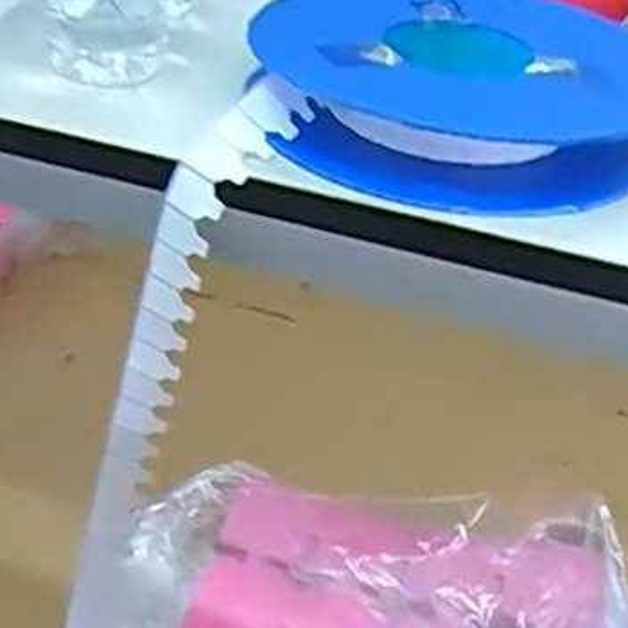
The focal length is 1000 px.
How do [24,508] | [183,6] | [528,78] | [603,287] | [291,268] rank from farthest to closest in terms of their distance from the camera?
[291,268]
[24,508]
[183,6]
[528,78]
[603,287]

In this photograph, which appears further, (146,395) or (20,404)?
(20,404)

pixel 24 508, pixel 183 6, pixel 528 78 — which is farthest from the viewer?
pixel 24 508

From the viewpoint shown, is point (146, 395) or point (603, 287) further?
point (146, 395)

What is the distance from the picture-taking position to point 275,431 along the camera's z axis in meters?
1.272

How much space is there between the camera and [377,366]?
1.202 metres

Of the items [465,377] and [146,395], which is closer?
[146,395]

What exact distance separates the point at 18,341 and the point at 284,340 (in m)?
0.308

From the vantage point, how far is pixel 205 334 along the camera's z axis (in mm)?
1198

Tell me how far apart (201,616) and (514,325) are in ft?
1.627

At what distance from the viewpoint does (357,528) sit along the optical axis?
89.9 cm

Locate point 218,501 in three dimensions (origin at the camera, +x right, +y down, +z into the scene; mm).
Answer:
(-86, 169, 897)

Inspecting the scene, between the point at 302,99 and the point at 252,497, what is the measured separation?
493 mm

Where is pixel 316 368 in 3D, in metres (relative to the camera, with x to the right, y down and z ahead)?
(0.003, 0.066, 1.212)

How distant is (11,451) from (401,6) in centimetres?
66.9

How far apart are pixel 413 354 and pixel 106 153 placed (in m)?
0.752

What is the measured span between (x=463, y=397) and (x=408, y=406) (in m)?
0.072

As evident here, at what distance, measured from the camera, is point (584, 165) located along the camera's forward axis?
493 mm

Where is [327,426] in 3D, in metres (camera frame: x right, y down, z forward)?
(0.016, 0.141, 1.258)

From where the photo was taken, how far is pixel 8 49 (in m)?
0.517

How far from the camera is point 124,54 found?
516 millimetres

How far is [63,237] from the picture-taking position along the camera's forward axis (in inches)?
45.56

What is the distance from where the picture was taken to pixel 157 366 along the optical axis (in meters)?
0.509
